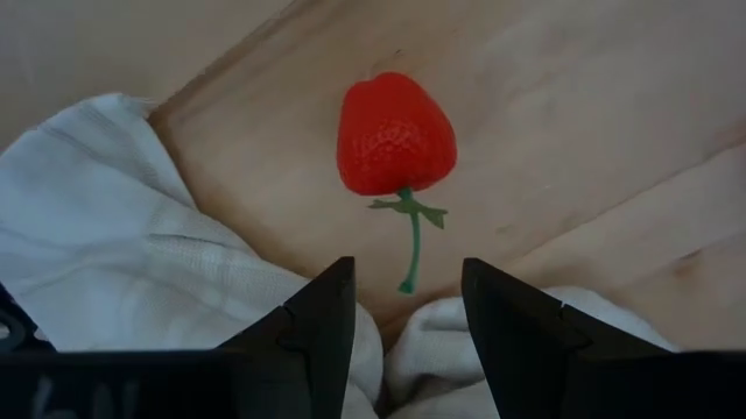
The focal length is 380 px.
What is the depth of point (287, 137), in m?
0.144
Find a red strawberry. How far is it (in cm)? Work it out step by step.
Position in the image: (398, 139)
Endpoints: (371, 195), (456, 150)
Span in the image = √((456 - 371)² + (195 - 150)²) = 96 px
True span ≈ 3.1 cm
Depth = focal length · true span / span in the image = 380 · 3.1 / 96 = 12.3 cm
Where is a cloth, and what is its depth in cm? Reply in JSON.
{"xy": [131, 275], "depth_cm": 14.0}
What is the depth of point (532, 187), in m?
0.160
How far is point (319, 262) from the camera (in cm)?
17.0
